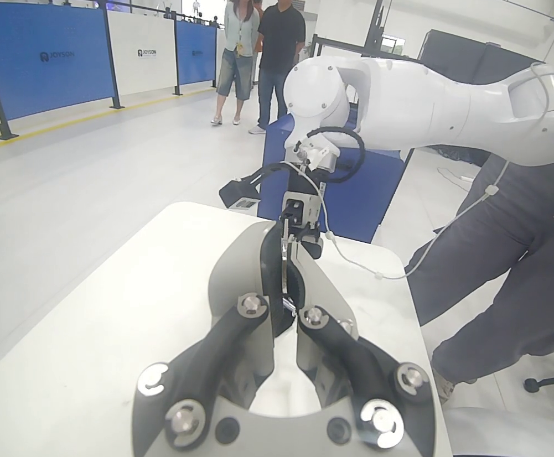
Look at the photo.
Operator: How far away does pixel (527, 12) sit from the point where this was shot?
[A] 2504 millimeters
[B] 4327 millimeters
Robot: B
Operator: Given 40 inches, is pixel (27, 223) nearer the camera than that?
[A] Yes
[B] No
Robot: B
